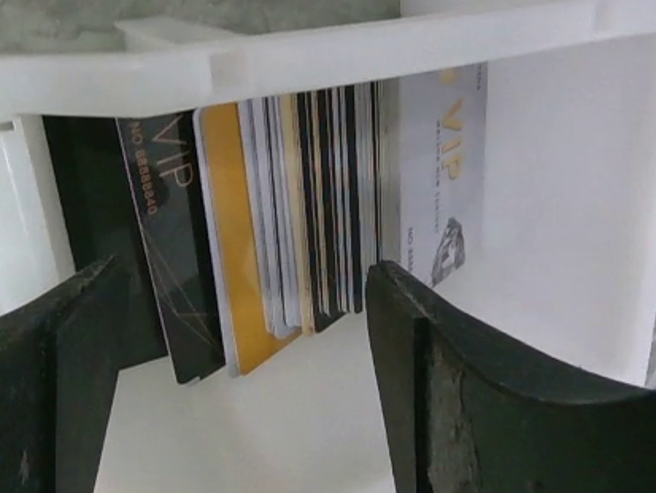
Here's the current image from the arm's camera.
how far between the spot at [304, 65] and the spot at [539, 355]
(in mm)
62 millimetres
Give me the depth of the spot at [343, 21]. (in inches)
7.7 inches
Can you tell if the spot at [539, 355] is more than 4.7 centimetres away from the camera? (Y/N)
Y
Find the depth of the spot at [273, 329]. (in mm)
197 millimetres
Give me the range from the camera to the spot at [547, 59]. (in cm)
19.1 centimetres
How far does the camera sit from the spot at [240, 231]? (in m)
0.177 metres
